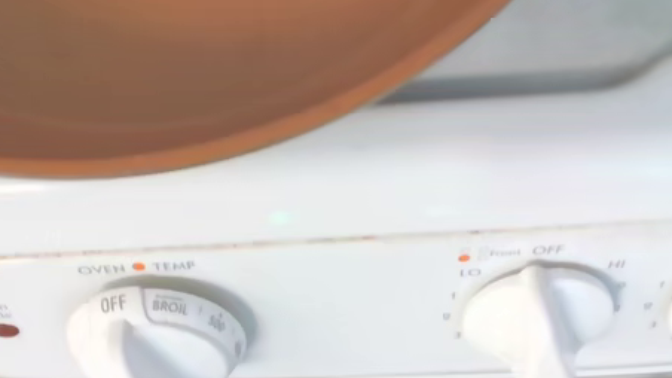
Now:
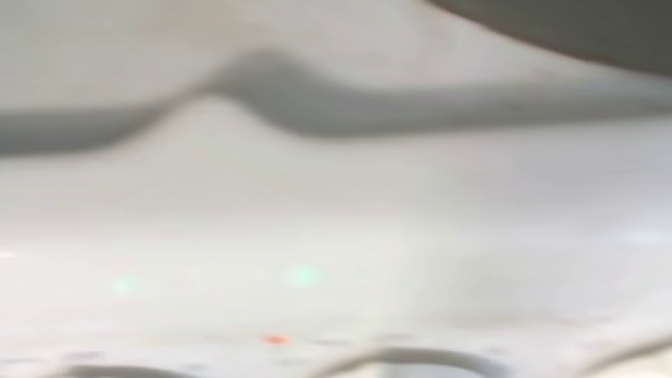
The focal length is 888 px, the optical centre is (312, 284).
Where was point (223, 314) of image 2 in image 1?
out of view
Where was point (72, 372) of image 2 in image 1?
[535, 263]
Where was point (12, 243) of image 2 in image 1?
[561, 149]
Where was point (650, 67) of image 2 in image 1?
out of view
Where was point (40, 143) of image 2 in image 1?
[557, 93]
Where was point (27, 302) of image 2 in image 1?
[550, 195]
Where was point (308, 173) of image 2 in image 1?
out of view
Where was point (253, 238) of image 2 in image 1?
out of view
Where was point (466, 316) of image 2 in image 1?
out of view
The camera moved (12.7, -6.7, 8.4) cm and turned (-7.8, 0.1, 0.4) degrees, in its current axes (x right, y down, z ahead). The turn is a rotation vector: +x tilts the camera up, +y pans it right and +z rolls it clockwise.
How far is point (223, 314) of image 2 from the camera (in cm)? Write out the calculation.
In image 1: out of view, so can't triangulate
Estimated depth ≈ 18.3 cm
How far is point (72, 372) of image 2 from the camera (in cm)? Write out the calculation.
In image 1: (535, 263)
Lens distortion: small
Corrected for the turn = (535, 263) rotated by (7.8, -0.1, -0.4) degrees = (536, 139)
Disparity in x = 536 - 72 = 464 px
Pixels from centre = 536 - 312 = 224 px
Depth = (focal length * move right - pixels from centre * move ahead) / disparity = (888 * 12.7 - 224 * 8.4) / 464 = (11277.6 - 1881.6) / 464 = 9396 / 464 = 20.2 cm
